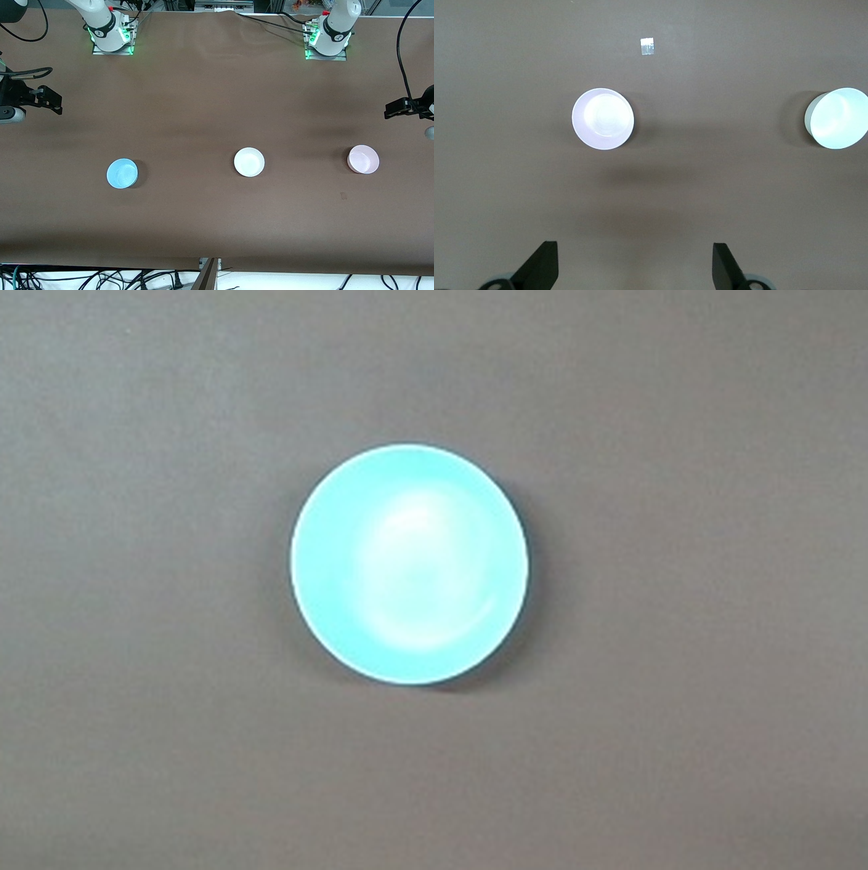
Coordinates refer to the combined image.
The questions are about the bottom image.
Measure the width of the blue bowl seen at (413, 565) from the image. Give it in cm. 12.5cm or so.
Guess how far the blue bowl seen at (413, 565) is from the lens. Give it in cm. I'd estimate 55.8cm.
